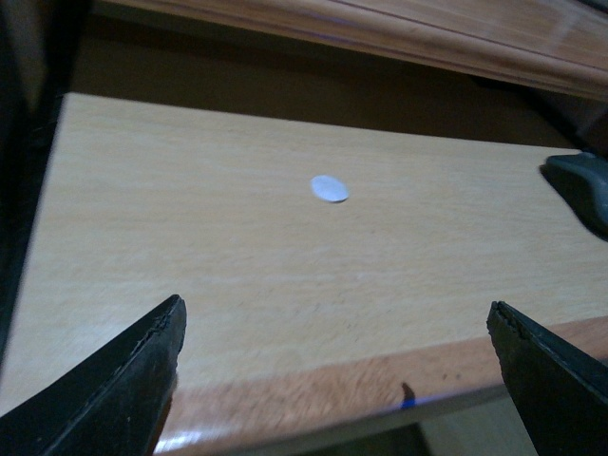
The spot at (x=175, y=173) or the spot at (x=303, y=173): which one is farther away from the camera?
Depth comparison of the spot at (x=175, y=173) and the spot at (x=303, y=173): the farther is the spot at (x=303, y=173).
The spot at (x=388, y=308) or the spot at (x=568, y=236): which one is nearer the camera?
Of the spot at (x=388, y=308) and the spot at (x=568, y=236), the shallower in depth is the spot at (x=388, y=308).
Which would the camera see as farther away: the spot at (x=77, y=371) or the spot at (x=539, y=285)?
Of the spot at (x=77, y=371) and the spot at (x=539, y=285), the more distant from the viewpoint is the spot at (x=539, y=285).
I want to know how far the spot at (x=253, y=108) is from the camera. Measure in mm. No need to be exact.
Looking through the camera, the spot at (x=253, y=108) is about 267 mm away.
Let me check the distance from the spot at (x=303, y=173) to the spot at (x=388, y=308). Measure in mm. No need to be exact.
Measured point to point, the spot at (x=303, y=173) and the spot at (x=388, y=308) are 99 mm apart.
